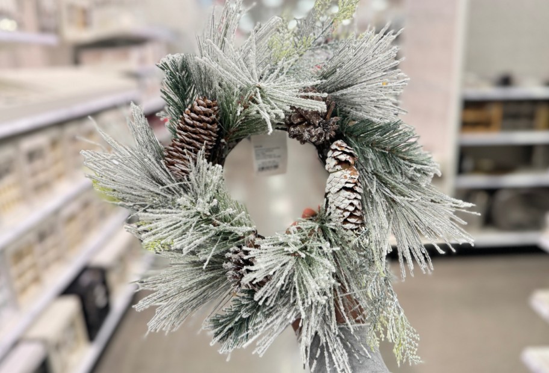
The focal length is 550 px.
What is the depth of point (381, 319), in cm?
55.4
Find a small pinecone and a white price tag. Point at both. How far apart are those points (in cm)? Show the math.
Small pinecone: at (344, 187), depth ≈ 54.4 cm
White price tag: at (269, 153), depth ≈ 63.5 cm
Gap in the image plane ≈ 8.3 cm
Depth gap = 63.5 - 54.4 = 9.1 cm
Straight-line distance = sqrt(gap in the image plane^2 + depth gap^2) = sqrt(8.3^2 + 9.1^2) = 12.3 cm
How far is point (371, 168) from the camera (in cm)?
56.3
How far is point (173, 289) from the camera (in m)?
0.58
